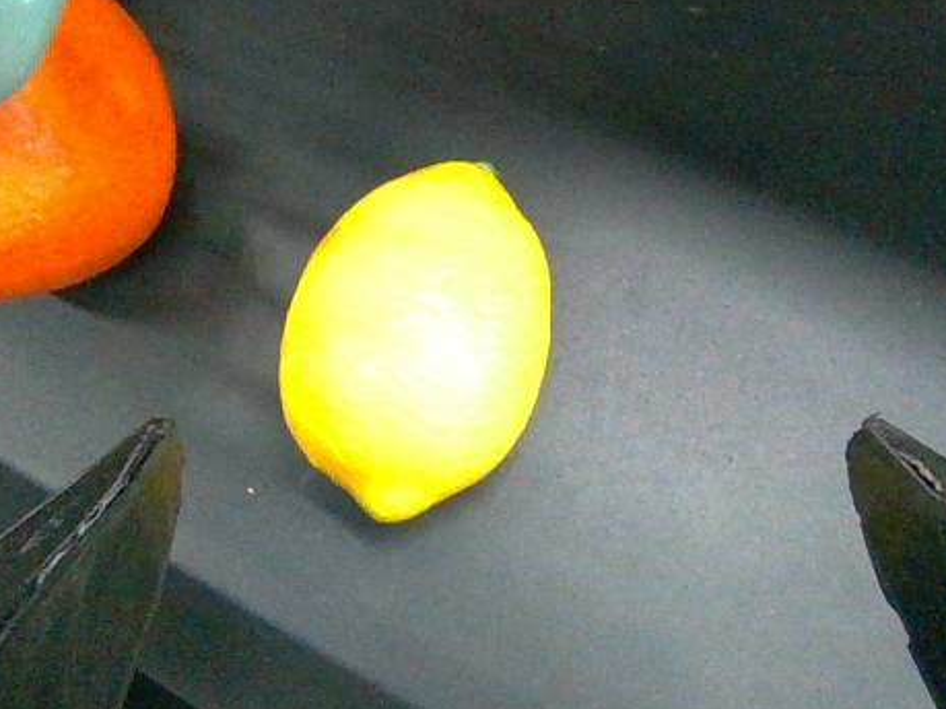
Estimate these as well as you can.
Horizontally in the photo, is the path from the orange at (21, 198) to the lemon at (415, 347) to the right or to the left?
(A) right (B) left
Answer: A
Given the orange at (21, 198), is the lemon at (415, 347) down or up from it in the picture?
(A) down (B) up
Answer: A
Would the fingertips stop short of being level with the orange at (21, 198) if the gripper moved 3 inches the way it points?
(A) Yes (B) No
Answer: A
